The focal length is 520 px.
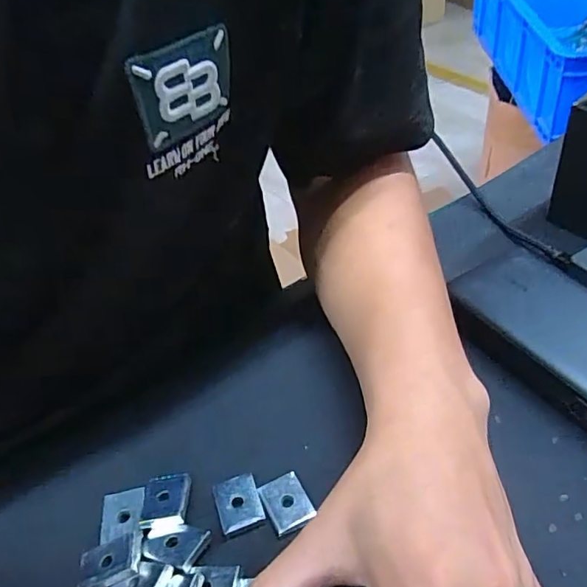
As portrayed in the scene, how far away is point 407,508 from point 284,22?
19.9 centimetres

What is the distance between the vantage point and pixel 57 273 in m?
0.24

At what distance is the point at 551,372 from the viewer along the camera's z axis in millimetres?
264

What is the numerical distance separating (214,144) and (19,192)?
0.255 feet

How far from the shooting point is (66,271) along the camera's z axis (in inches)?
9.68

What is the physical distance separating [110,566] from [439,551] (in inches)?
5.94

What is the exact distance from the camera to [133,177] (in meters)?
0.23

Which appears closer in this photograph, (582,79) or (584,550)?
(584,550)

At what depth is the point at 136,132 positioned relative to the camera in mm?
215

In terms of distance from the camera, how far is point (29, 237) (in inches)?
8.80

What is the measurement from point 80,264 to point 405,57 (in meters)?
0.19

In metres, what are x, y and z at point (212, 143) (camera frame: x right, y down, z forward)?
(-0.030, -0.059, 0.247)

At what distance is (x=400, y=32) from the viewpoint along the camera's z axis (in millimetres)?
288

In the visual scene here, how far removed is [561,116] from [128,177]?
80.0cm

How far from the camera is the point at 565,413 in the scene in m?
0.25

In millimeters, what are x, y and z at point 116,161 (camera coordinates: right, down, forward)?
(-61, -44, 218)

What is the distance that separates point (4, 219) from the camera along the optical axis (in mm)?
213

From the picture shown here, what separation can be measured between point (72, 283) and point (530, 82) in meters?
0.95

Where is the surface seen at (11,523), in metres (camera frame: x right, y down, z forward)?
(-0.137, 0.117, 0.270)
